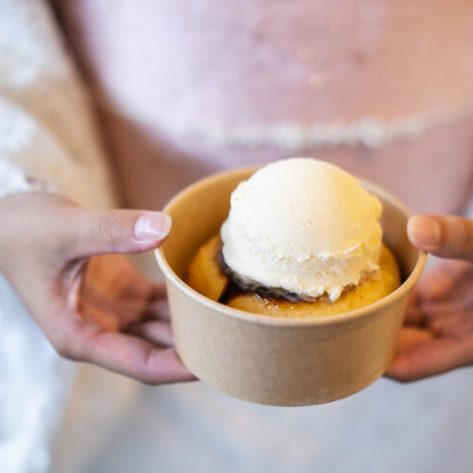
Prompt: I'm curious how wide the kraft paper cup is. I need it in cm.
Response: 10.7

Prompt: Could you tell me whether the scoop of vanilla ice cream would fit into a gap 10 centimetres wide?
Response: yes

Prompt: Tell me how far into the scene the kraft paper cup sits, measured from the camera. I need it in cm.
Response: 31.9

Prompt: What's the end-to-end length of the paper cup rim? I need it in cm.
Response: 10.6

